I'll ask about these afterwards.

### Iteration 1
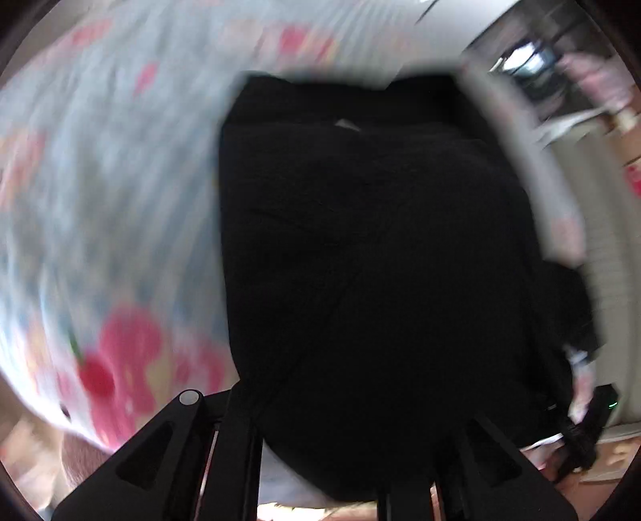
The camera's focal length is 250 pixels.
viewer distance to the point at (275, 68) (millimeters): 258
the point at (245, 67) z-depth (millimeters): 240
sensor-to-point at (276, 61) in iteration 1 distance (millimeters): 260

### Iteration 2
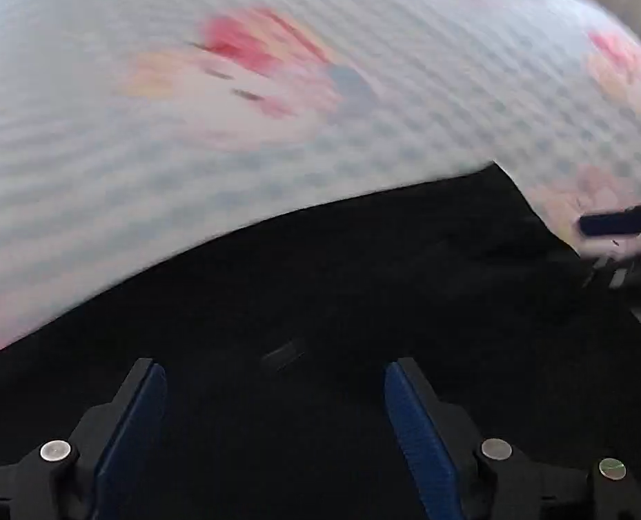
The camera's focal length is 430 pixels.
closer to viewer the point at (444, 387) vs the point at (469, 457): point at (469, 457)
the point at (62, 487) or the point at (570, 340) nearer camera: point at (62, 487)
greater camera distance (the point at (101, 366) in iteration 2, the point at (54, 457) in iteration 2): point at (101, 366) in iteration 2
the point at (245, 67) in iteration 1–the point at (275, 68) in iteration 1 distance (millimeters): 44
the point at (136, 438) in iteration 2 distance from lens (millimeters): 81
